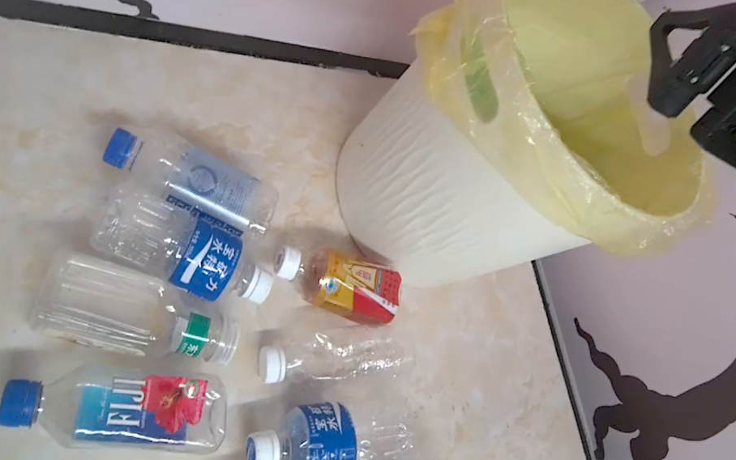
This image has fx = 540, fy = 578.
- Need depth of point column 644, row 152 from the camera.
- 566 millimetres
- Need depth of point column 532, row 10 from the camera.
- 572 millimetres
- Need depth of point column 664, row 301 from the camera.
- 718 millimetres
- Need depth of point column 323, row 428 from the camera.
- 488 millimetres
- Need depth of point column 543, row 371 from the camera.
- 745 millimetres
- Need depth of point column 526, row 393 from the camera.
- 715 millimetres
